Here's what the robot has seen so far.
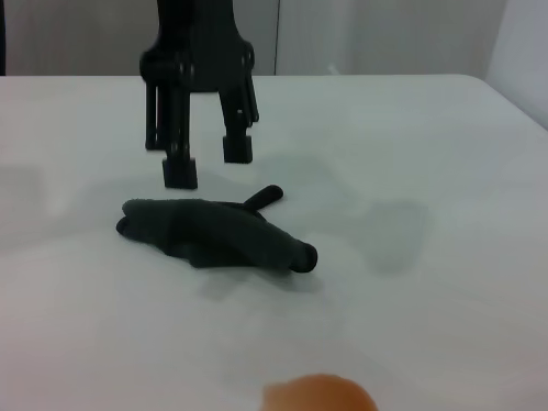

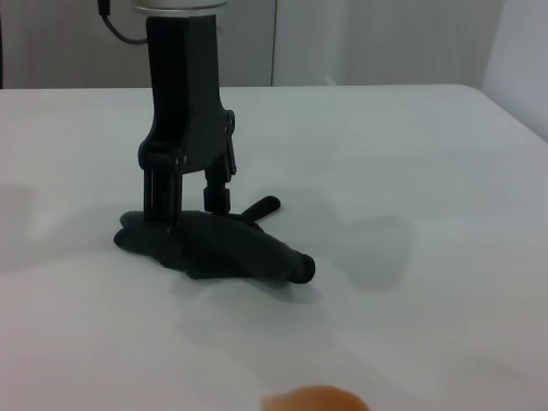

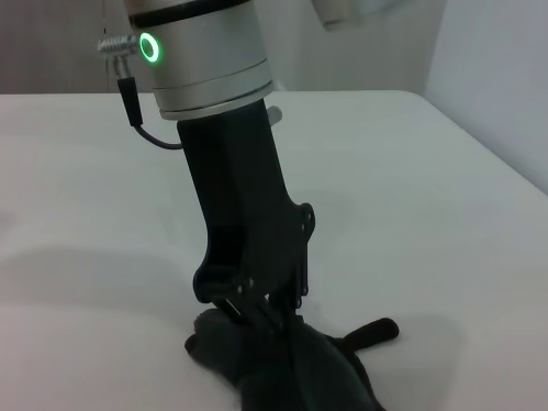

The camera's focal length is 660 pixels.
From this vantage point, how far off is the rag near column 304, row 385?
Roughly 0.339 meters.
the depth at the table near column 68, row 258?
Roughly 0.469 meters.
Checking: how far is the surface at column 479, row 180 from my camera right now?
Roughly 0.639 meters.
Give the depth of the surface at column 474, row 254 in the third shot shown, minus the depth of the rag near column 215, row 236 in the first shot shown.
0.085 meters.
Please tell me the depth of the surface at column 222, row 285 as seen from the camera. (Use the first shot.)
Roughly 0.440 meters.
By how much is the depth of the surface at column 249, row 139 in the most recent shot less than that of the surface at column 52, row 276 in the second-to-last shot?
0.131 meters.
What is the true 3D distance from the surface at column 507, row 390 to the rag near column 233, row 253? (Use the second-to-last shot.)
Roughly 0.188 meters.
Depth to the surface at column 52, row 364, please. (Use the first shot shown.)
Roughly 0.373 meters.
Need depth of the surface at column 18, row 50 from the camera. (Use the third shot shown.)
Roughly 1.398 meters.
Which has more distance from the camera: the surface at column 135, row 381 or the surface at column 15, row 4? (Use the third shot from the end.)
The surface at column 15, row 4.
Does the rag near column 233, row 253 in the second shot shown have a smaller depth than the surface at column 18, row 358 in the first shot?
No.
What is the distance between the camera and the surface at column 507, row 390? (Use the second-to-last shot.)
Roughly 0.391 meters.
